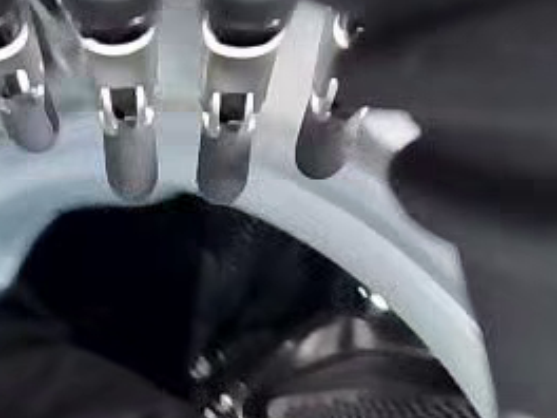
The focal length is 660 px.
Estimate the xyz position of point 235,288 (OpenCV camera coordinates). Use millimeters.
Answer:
(-43, 79, 656)

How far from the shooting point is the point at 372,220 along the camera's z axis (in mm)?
226

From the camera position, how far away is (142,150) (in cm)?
15.5

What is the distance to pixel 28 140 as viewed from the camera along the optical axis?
0.152 metres

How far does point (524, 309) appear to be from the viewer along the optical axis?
0.072m

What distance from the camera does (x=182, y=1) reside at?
7.96 inches

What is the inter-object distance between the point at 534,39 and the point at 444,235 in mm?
22

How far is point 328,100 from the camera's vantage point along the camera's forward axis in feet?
0.459

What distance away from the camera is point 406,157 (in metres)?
0.076

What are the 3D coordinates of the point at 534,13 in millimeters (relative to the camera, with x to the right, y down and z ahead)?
(20, -15, 59)

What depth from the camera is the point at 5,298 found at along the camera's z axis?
314 mm

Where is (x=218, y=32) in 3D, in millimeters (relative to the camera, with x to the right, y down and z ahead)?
(-11, -30, 121)

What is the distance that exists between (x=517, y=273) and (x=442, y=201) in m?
0.010

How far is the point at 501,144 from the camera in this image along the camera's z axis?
6.7cm
